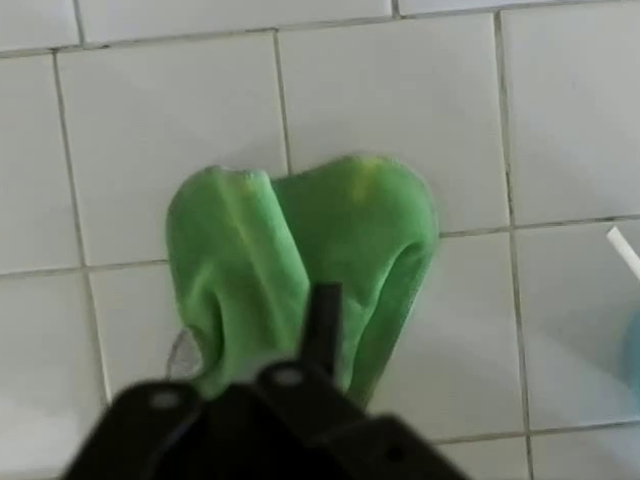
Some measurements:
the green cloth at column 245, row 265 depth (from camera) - 37.3 centimeters
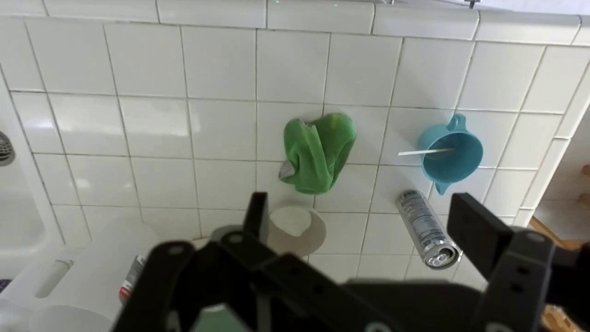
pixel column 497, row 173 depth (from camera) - 63.5 centimeters
